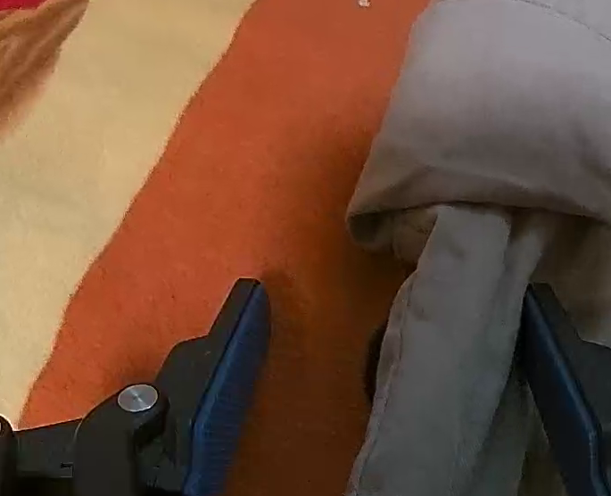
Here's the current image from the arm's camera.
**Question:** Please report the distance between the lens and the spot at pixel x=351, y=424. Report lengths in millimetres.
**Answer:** 121

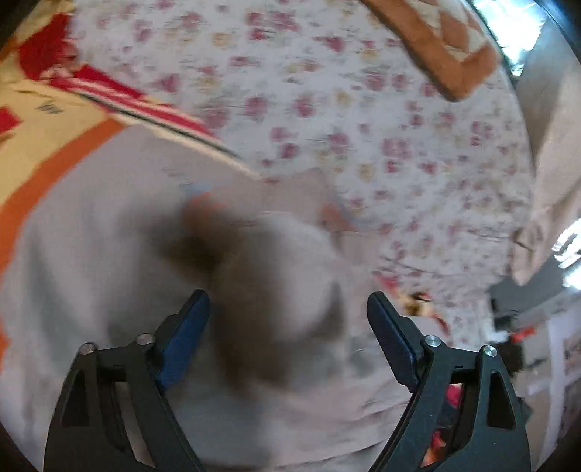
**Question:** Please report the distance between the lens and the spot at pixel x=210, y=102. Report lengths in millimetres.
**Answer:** 221

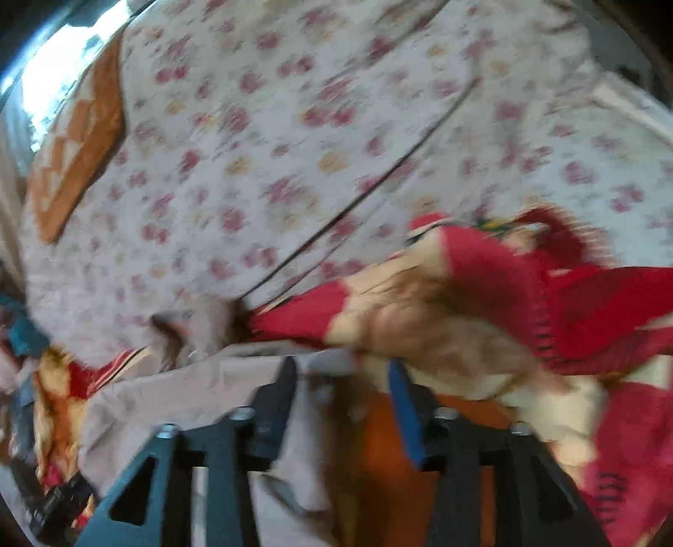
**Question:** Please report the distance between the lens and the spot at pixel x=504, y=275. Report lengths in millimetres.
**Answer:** 157

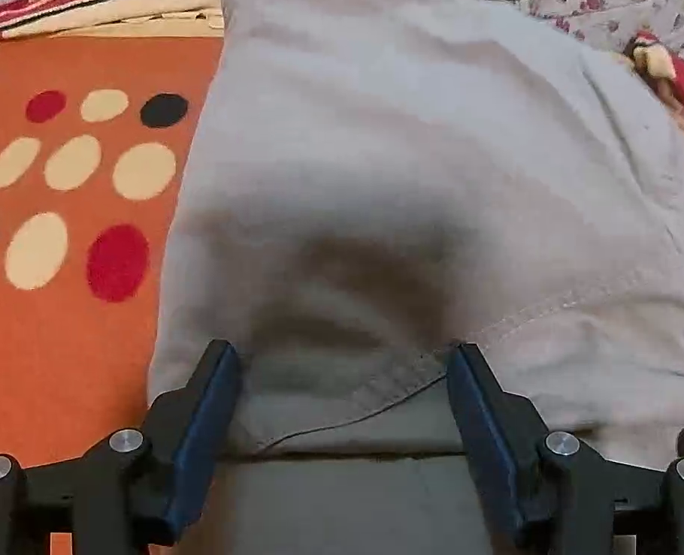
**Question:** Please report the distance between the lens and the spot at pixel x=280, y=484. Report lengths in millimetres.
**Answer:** 98

